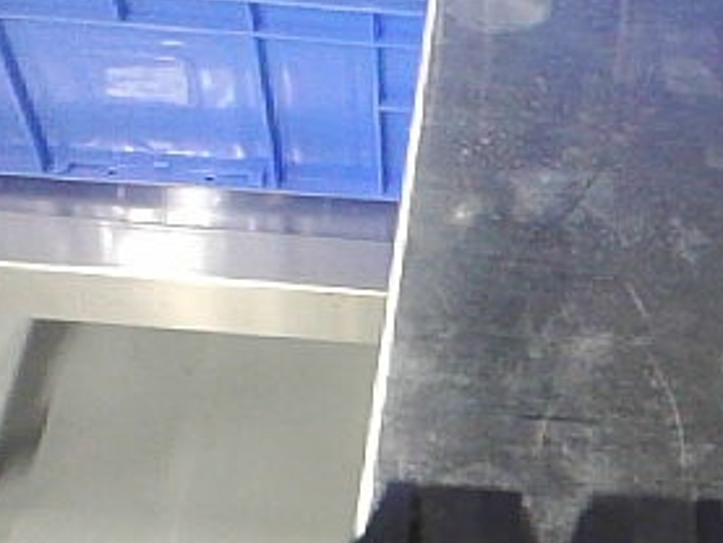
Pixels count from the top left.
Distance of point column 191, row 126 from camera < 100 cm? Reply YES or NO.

YES

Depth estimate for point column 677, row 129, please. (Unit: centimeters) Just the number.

30.6

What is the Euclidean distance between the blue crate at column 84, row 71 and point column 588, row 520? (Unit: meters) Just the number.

0.665

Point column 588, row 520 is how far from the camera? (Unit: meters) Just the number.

0.108

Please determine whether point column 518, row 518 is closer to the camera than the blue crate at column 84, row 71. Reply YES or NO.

YES

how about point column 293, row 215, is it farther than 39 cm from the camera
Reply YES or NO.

YES

